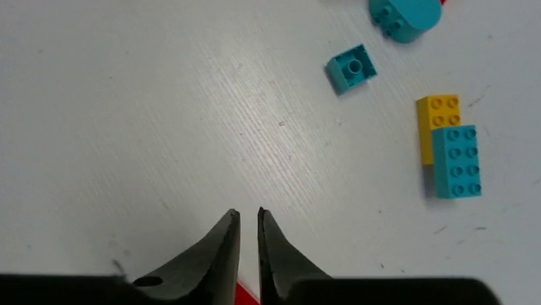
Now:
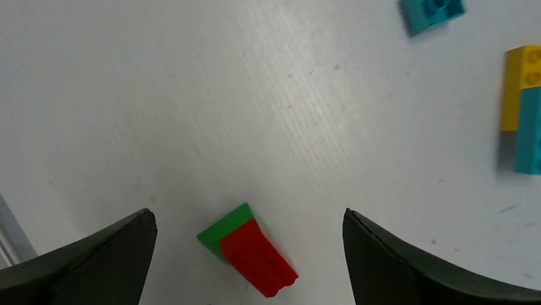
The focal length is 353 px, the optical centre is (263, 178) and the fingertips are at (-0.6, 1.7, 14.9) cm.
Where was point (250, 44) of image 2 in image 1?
[205, 110]
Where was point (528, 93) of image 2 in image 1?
[436, 132]
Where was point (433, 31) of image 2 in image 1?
[355, 90]
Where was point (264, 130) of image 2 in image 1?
[223, 182]
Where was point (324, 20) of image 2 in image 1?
[266, 86]
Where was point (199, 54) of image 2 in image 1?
[161, 121]
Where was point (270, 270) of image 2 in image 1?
out of view
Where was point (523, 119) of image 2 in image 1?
[436, 154]
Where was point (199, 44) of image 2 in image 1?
[160, 113]
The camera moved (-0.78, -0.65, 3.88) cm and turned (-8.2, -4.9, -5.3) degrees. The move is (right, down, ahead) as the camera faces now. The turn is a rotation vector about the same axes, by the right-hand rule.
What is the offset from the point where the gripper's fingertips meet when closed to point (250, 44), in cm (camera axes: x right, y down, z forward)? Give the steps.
Same point in image 1: (205, 110)
Lens distortion: small
Corrected for the turn = (205, 110) rotated by (8.2, 4.9, 5.3) degrees = (243, 53)
Shift in y = 53 - 44 = 9 px, too small to triangulate
Depth by eye ≈ 27.3 cm
Right of the camera = (x - centre x) × depth / focal length = (250 - 263) × 27.3 / 353 = -1.0 cm
Down from the camera = (y - centre y) × depth / focal length = (44 - 178) × 27.3 / 353 = -10.4 cm
Offset = (right, down, depth) - fingertips = (-1.0, -10.4, 27.3) - (-0.6, 1.7, 14.9) = (-0.4, -12.1, 12.4) cm
Between the fingers? no
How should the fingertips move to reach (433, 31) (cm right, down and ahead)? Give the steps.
Same point in image 1: (355, 90)
Lens distortion: small
Corrected for the turn = (355, 90) rotated by (8.2, 4.9, 5.3) degrees = (404, 42)
Shift in x = 404 - 433 = -29 px
Pixels from centre = 404 - 263 = 141 px
Depth = (focal length × move right - pixels from centre × move ahead) / shift = (353 × (-0.78) - 141 × 3.88) / (-29) = (-275.34 - 547.08) / (-29) = -822.42 / (-29) = 28.4 cm
Right of the camera ≈ 13.8 cm
Down from the camera ≈ -11.9 cm
Offset = (right, down, depth) - fingertips = (13.8, -11.9, 28.4) - (-0.6, 1.7, 14.9) = (14.4, -13.6, 13.5) cm
Between the fingers? no
